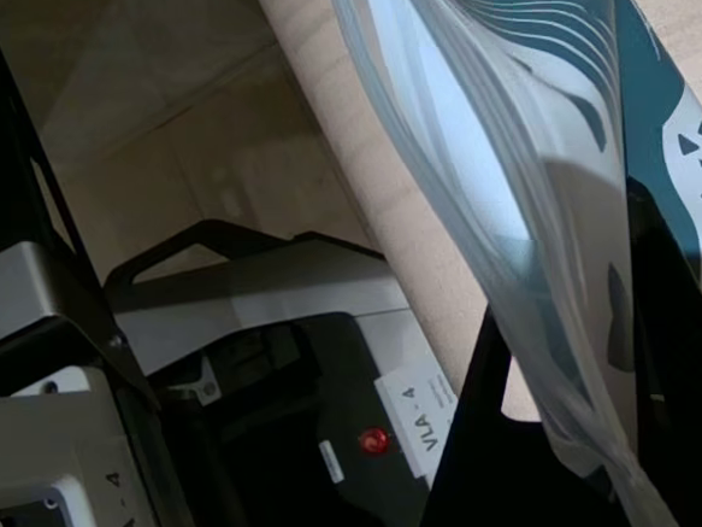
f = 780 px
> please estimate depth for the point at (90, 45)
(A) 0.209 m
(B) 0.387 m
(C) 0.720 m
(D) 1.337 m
(D)
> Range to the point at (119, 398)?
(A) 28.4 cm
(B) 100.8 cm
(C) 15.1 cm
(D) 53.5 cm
(D)
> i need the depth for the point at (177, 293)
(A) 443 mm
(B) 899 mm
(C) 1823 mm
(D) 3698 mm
(B)
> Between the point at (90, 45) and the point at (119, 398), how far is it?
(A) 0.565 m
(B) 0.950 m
(B)
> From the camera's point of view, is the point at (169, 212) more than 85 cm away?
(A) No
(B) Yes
(B)
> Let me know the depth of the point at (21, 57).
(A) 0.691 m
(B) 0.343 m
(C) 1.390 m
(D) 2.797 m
(C)
